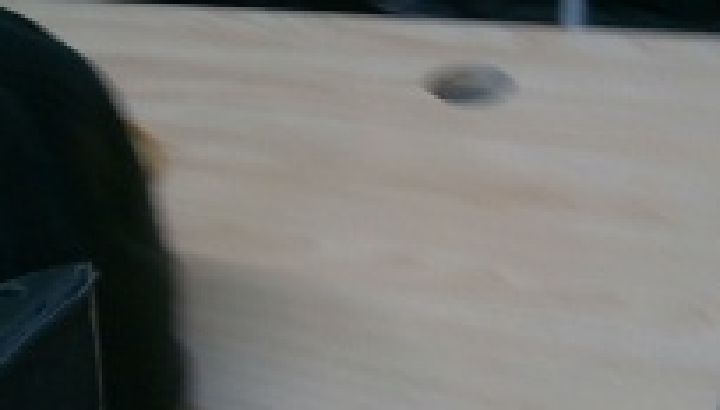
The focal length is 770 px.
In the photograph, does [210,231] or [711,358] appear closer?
[711,358]

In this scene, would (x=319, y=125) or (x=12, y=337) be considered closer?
(x=12, y=337)

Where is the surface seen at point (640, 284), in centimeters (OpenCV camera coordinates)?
(11.4, 3.3, 31.4)

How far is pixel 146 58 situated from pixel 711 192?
0.387 metres

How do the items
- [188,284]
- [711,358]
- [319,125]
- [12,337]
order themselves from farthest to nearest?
[319,125]
[188,284]
[711,358]
[12,337]

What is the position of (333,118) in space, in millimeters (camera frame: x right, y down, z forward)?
(-16, -50, 453)

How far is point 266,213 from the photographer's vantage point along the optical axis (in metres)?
0.382

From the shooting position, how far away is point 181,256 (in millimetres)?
361

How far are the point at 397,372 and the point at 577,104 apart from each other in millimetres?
219

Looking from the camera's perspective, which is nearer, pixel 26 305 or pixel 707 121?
pixel 26 305

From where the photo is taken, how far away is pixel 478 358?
28.9 cm

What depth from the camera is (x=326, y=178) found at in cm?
40.2

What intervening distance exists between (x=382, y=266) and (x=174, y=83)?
0.824 feet

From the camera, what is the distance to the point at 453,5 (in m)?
2.052

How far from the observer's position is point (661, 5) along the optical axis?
1.970 m

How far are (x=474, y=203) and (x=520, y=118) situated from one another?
0.268 ft

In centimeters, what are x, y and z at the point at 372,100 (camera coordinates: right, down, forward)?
(0.7, -6.1, 46.6)

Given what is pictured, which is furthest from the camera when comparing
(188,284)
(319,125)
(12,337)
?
(319,125)

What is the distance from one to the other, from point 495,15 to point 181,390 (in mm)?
1850

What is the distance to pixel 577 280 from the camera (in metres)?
0.319

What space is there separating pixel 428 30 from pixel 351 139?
14.6cm

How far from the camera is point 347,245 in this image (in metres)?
0.354

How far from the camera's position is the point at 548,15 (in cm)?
196.0
